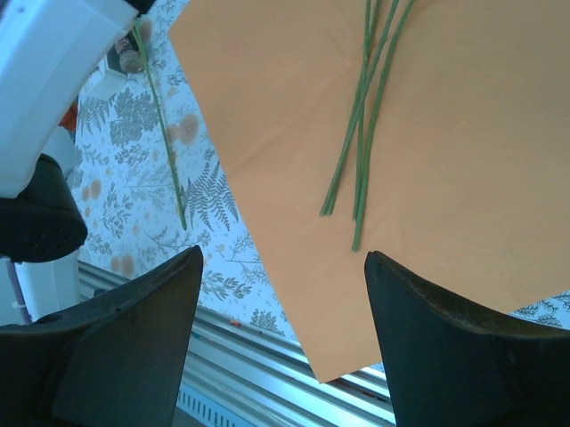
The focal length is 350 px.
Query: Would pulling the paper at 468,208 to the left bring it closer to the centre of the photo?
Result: yes
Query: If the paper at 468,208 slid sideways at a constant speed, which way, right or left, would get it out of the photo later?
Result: left
